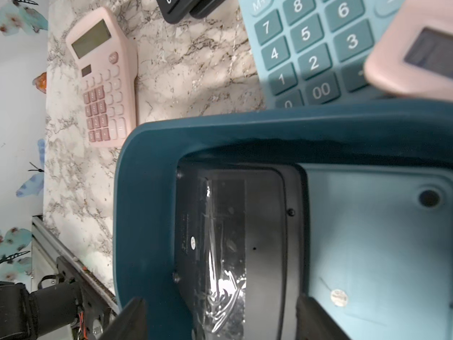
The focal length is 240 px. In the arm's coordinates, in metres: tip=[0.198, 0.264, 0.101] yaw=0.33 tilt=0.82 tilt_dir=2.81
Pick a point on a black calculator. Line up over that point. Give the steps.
Black calculator: pixel (242, 246)
Going straight down, the gripper lands at: (272, 277)
Gap right in the image ≈ -0.019 m
Gap up in the image ≈ 0.013 m
Image right, in the arm's axes = (cos(yaw), sin(yaw)) = (cos(0.33), sin(0.33)) = (0.946, 0.324)
Image up, in the arm's axes = (-sin(yaw), cos(yaw)) = (-0.324, 0.946)
Move = gap right * image right + gap up * image up = -0.019 * (0.946, 0.324) + 0.013 * (-0.324, 0.946) = (-0.022, 0.006) m
Goal = tip + move = (0.198, 0.264) + (-0.022, 0.006) = (0.176, 0.270) m
Distance to move = sqrt((-0.022)^2 + 0.006^2) = 0.023 m
Lined up before the move (within 0.02 m)? 0.023 >= 0.02, so no
